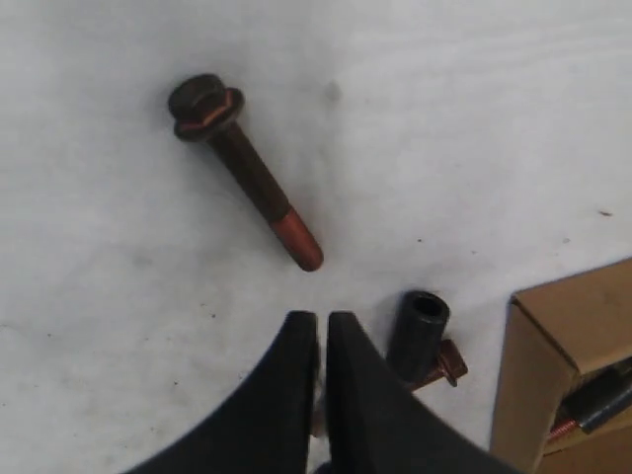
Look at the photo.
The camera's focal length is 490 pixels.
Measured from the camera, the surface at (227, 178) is 15 cm away.
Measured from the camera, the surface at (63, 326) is 16 cm away.
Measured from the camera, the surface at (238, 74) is 13 cm away.
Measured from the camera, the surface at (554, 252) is 20 cm away.
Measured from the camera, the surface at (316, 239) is 17 cm away.
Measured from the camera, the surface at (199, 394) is 20 cm away.
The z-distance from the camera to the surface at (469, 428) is 26 cm.
